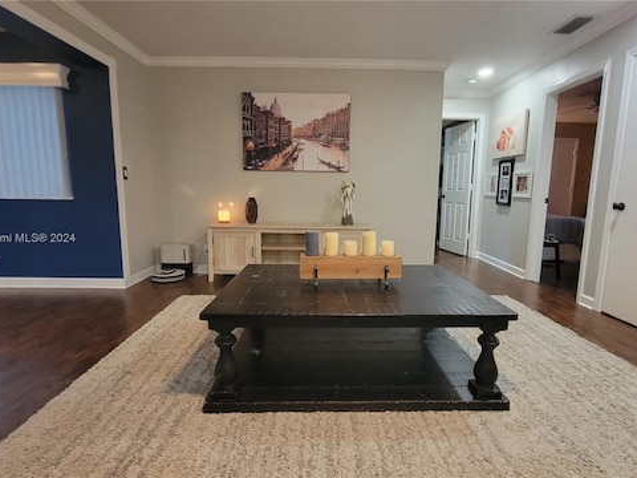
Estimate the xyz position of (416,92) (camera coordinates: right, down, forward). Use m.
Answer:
(1.13, -1.69, 3.95)

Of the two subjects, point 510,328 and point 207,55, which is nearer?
point 510,328

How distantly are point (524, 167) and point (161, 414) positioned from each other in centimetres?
435

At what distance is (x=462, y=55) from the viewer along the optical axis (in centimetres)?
364

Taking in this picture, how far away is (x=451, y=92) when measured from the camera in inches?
195

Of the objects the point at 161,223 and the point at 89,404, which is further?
the point at 161,223

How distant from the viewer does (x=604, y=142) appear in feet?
9.51

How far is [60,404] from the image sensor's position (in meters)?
1.62

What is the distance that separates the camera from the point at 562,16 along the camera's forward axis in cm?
280

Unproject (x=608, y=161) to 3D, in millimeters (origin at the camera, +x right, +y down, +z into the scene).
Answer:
(2461, -658, 2845)

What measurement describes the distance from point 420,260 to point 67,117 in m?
4.02

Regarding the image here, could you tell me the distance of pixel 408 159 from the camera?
13.4ft

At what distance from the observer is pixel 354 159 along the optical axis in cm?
408

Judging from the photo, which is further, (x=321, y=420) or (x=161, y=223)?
(x=161, y=223)

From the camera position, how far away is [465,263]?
4.92 metres

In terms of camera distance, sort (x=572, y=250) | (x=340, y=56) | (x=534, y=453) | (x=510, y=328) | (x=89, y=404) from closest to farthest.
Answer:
1. (x=534, y=453)
2. (x=89, y=404)
3. (x=510, y=328)
4. (x=340, y=56)
5. (x=572, y=250)

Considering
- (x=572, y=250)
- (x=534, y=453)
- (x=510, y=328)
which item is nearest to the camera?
(x=534, y=453)

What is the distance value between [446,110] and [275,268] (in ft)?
13.6

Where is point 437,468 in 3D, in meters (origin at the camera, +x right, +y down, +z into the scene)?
(0.42, 0.80, 1.20)

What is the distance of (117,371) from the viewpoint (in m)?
1.91

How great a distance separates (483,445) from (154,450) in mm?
1247

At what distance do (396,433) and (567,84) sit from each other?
374cm

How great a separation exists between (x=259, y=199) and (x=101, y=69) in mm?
1928
